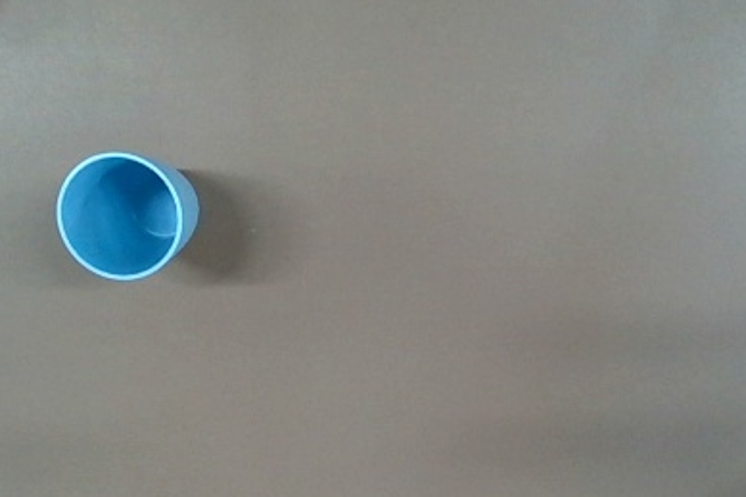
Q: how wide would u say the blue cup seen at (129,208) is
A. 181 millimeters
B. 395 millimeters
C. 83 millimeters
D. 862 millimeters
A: C
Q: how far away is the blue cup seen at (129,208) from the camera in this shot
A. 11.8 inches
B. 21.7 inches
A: B
